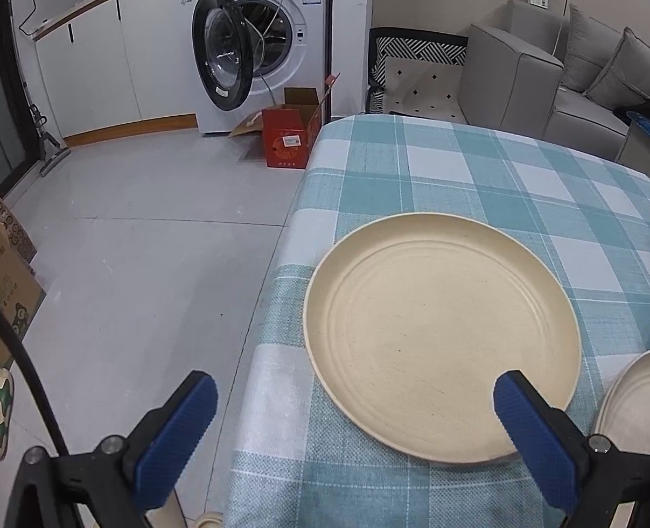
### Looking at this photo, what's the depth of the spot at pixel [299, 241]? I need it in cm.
About 29.0 cm.

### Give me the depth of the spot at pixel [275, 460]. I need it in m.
About 0.169 m.

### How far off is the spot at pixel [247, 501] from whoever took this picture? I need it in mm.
About 151 mm.

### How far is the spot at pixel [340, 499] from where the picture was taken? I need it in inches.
About 6.0 in.

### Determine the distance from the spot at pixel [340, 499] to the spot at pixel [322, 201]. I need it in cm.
About 26.2 cm.

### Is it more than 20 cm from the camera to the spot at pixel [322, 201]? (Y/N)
Y.

